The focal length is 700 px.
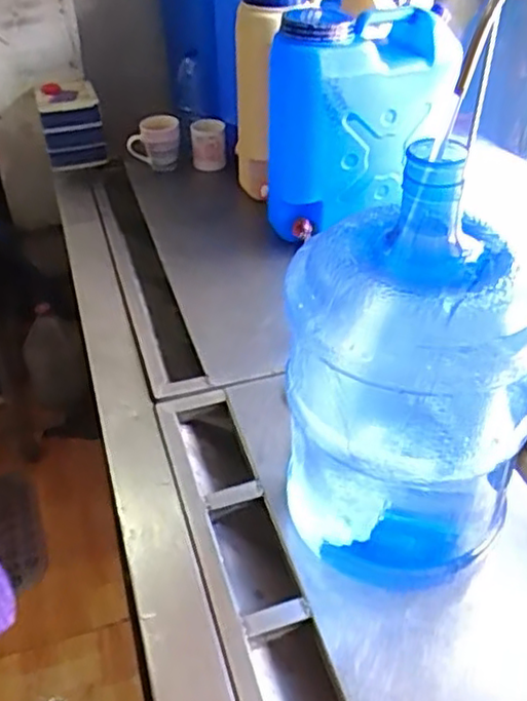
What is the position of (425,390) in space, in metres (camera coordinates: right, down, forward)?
(0.135, 0.033, 0.586)

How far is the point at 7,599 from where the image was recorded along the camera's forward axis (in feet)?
2.301

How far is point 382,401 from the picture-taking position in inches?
24.72

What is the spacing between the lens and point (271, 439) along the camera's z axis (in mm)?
987

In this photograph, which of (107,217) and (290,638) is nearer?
(290,638)

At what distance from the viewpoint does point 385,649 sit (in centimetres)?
76.0

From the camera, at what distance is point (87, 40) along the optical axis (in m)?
1.792

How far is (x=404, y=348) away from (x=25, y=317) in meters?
1.409

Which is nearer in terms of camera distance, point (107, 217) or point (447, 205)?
point (447, 205)

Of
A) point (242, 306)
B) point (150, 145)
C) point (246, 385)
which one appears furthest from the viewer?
point (150, 145)

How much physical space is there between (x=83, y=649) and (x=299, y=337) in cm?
103.1

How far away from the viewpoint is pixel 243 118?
1.406 metres

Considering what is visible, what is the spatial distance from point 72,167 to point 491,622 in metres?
1.267

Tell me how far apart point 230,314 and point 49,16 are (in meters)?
0.823

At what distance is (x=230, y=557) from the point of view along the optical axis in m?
0.874

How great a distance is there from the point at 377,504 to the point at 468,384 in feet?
0.589

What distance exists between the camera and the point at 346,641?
0.766 metres

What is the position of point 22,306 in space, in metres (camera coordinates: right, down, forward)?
(-0.614, -0.113, 1.797)

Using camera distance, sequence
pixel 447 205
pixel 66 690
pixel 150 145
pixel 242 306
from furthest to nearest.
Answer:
pixel 150 145 → pixel 66 690 → pixel 242 306 → pixel 447 205

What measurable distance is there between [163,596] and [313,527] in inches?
7.31

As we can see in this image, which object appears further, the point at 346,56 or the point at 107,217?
the point at 107,217

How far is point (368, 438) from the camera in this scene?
66.7 centimetres

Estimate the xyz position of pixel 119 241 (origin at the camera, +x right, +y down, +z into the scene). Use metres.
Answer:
(-0.285, -0.216, 1.390)
